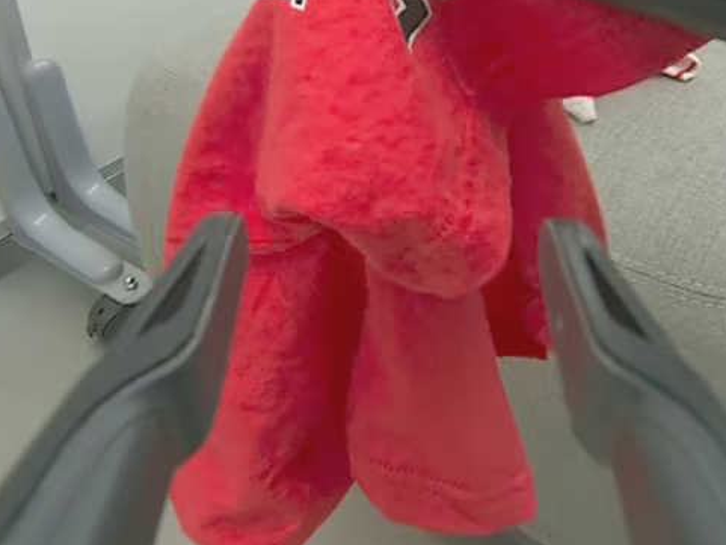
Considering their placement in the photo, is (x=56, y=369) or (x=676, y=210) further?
(x=56, y=369)

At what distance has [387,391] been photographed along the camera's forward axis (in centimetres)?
18.5

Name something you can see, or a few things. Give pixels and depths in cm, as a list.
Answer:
- garment [370, 177]: 14.0 cm

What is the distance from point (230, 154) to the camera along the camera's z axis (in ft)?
0.610

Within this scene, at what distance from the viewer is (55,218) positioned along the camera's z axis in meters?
0.804

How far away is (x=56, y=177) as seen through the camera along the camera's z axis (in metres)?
0.821

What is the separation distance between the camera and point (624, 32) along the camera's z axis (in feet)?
0.529

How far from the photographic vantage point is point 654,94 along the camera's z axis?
17.80 inches

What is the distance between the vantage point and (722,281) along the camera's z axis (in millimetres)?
373

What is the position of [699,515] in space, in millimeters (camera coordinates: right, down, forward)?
(30, 22, 68)

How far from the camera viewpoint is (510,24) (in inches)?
6.48

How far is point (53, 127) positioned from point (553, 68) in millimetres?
737

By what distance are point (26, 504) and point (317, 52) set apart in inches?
4.29

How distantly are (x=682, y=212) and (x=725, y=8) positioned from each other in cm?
27.2

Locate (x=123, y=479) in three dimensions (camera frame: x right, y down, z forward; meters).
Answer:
(-0.022, 0.019, 0.071)

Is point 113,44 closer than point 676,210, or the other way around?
point 676,210

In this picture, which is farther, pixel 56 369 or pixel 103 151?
pixel 103 151

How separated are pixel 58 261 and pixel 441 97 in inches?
27.72
